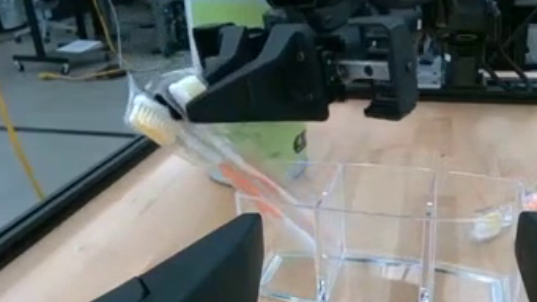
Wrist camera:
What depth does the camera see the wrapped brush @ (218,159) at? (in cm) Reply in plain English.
Looks like 29.8 centimeters.
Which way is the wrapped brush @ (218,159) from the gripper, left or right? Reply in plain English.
Left.
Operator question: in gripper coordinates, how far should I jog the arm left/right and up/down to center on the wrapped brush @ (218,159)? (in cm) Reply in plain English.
It's 8.2 centimeters left and 5.7 centimeters down in the gripper's frame.
